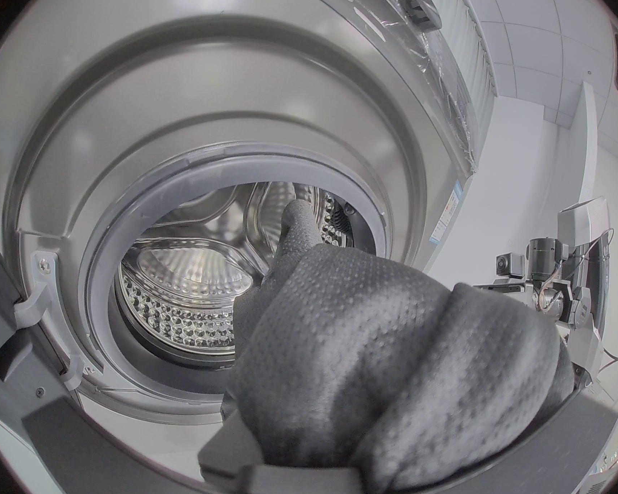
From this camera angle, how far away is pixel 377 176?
159 millimetres

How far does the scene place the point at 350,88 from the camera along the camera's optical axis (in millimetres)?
104

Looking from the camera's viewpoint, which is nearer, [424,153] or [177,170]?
[177,170]

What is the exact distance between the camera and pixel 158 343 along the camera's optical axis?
185mm

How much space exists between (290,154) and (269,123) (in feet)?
0.07

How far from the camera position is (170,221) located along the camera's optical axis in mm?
325

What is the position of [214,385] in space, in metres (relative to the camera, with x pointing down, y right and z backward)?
(0.191, -0.132, -0.204)

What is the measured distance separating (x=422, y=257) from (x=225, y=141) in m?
0.32

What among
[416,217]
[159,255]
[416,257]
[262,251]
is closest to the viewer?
[416,217]

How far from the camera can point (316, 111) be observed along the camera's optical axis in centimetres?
10.6

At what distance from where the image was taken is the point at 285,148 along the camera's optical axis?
4.12 inches

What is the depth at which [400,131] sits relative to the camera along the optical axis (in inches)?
5.46

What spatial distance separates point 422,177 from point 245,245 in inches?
15.06

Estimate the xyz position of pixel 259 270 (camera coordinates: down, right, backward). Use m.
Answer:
(0.062, -0.131, -0.487)

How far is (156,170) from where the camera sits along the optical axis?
0.07 m

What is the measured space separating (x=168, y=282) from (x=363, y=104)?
0.47 metres

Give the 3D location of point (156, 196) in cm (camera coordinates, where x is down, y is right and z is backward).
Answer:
(-2.6, -7.8, -7.9)

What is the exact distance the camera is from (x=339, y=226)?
0.805ft

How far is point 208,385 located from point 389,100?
37.1 cm

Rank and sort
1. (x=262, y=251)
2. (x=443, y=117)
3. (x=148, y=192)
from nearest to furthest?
(x=148, y=192) → (x=443, y=117) → (x=262, y=251)

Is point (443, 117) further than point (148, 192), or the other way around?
point (443, 117)

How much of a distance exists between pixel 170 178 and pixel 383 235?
196 millimetres

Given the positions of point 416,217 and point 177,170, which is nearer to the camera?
point 177,170
